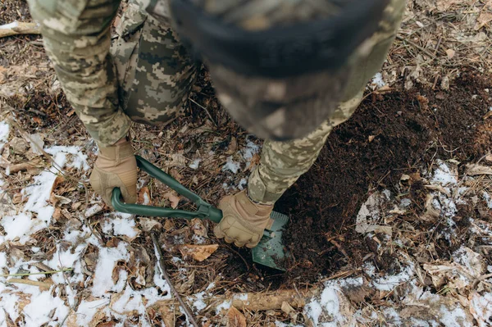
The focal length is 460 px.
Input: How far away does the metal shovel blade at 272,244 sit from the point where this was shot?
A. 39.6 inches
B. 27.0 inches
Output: A
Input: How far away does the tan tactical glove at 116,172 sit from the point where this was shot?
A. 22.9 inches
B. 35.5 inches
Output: B
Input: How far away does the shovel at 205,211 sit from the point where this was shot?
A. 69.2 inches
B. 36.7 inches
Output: B
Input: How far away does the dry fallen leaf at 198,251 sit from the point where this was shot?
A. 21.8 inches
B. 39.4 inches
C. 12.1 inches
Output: B
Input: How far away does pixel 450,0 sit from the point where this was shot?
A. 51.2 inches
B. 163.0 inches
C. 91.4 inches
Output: A
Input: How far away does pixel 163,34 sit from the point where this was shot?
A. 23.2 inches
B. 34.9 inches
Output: B
